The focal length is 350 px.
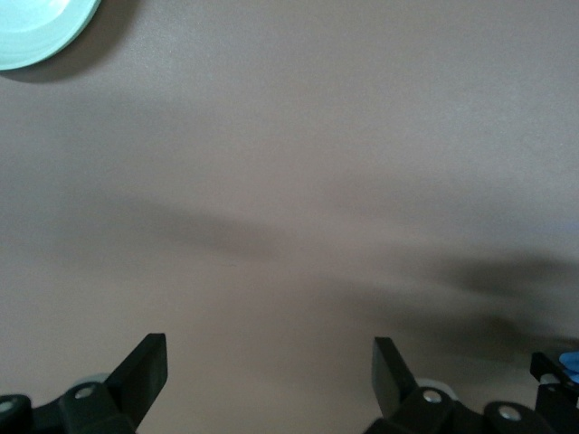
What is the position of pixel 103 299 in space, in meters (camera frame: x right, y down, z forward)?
(-0.175, 0.073, 0.324)

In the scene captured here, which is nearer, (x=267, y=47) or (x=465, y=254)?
(x=267, y=47)

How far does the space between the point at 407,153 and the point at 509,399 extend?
0.257 meters

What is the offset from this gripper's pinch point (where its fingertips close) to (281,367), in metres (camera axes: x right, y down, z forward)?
(0.000, 0.078, 0.169)

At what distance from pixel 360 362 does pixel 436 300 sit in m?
0.091

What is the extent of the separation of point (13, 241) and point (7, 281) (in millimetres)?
42

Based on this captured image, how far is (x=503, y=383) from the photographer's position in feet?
1.065

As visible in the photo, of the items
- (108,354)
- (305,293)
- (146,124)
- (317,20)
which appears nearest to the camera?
(317,20)

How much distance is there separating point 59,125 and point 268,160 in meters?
0.172

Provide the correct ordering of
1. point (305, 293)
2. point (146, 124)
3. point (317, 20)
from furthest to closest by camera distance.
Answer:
point (305, 293) > point (146, 124) > point (317, 20)

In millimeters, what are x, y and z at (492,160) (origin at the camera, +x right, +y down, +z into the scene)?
(155, -47, 270)

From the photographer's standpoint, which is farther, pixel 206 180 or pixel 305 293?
pixel 305 293

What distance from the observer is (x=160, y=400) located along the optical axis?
0.353 metres

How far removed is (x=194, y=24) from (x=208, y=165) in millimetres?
103

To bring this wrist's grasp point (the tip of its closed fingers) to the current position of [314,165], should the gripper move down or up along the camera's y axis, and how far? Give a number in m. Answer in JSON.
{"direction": "up", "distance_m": 0.106}

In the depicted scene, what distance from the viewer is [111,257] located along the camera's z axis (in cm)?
31.1

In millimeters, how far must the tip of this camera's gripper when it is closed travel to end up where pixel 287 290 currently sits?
146

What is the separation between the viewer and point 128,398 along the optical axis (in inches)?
4.60

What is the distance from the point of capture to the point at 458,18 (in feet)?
0.801

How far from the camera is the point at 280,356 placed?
12.97 inches

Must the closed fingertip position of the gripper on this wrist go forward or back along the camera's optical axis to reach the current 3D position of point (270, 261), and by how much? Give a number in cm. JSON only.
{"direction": "forward", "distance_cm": 13.9}

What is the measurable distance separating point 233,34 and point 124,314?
261 millimetres

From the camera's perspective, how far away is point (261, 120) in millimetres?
271

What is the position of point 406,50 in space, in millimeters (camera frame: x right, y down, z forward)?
(83, -123, 252)

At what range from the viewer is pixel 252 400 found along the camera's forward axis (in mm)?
346

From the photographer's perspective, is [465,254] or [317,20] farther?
[465,254]

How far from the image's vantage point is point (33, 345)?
343 mm
